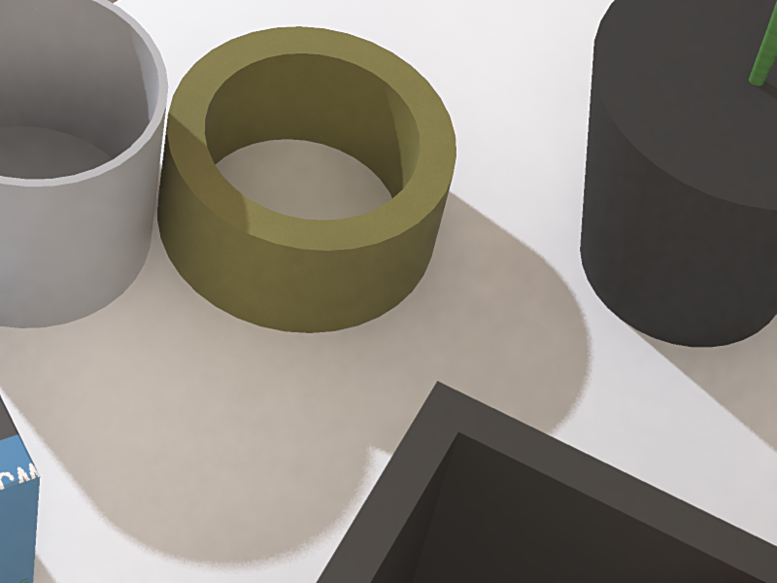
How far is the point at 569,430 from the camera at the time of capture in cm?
87.3

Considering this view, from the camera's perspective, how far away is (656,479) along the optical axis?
2.841 ft

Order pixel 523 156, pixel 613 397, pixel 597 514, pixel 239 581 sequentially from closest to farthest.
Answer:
pixel 597 514 < pixel 239 581 < pixel 613 397 < pixel 523 156

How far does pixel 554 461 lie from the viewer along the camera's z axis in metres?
0.718

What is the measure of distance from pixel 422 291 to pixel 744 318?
115mm

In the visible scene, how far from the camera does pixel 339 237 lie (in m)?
0.848

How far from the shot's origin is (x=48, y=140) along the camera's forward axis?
0.911m

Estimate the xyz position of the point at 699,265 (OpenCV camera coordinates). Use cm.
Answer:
(10.6, -0.9, 85.1)

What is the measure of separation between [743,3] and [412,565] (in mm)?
240

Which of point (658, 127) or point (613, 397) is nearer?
point (658, 127)

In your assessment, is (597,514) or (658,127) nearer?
(597,514)

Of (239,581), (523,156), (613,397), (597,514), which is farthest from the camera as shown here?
(523,156)

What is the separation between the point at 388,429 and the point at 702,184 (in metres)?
0.140

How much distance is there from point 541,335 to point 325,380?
8.2 centimetres

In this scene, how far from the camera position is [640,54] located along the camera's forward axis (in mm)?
845

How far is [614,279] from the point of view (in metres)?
0.890

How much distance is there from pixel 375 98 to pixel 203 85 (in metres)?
0.065

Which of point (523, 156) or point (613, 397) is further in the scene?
point (523, 156)

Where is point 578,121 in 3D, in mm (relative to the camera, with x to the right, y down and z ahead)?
(73, -65, 960)

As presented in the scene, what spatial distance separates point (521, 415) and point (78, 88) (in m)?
0.196

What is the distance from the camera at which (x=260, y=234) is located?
844mm

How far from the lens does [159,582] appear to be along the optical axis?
81.3cm

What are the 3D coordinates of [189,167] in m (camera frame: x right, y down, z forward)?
(-0.068, -0.042, 0.856)
